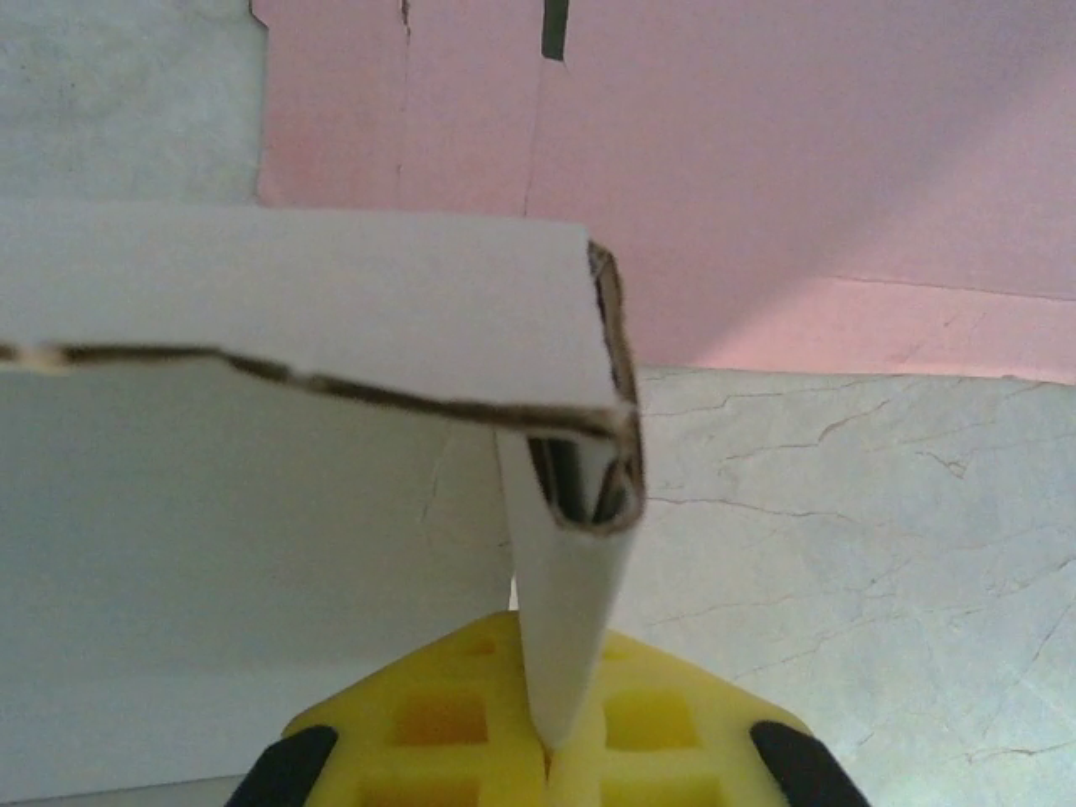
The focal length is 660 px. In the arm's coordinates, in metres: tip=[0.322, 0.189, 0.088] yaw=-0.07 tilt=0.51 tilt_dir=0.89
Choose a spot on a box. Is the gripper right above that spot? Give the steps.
Box: pixel (204, 449)
Spot straight below the gripper: (451, 540)
Offset right in the image ≈ -0.053 m
Offset up in the image ≈ 0.024 m
Image right, in the arm's axes = (cos(yaw), sin(yaw)) = (cos(-0.07), sin(-0.07)) = (0.998, -0.070)
Image up, in the arm's axes = (-sin(yaw), cos(yaw)) = (0.070, 0.998)
Move = offset right × image right + offset up × image up = -0.053 × (0.998, -0.070) + 0.024 × (0.070, 0.998) = (-0.051, 0.028) m
Target = tip + move = (0.322, 0.189) + (-0.051, 0.028) = (0.271, 0.217) m
Length of the move = √((-0.051)² + 0.028²) = 0.058 m
Lined up (within 0.02 m)? 0.058 ≥ 0.02, so no
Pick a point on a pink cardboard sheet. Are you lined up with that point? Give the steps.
Pink cardboard sheet: pixel (831, 185)
Spot straight below the gripper: (451, 540)
Offset right in the image ≈ 0.112 m
Offset up in the image ≈ 0.093 m
Image right, in the arm's axes = (cos(yaw), sin(yaw)) = (cos(-0.07), sin(-0.07)) = (0.998, -0.070)
Image up, in the arm's axes = (-sin(yaw), cos(yaw)) = (0.070, 0.998)
Move = offset right × image right + offset up × image up = 0.112 × (0.998, -0.070) + 0.093 × (0.070, 0.998) = (0.118, 0.085) m
Target = tip + move = (0.322, 0.189) + (0.118, 0.085) = (0.440, 0.274) m
Length of the move = √(0.118² + 0.085²) = 0.145 m
Lined up (within 0.02 m)? 0.145 ≥ 0.02, so no
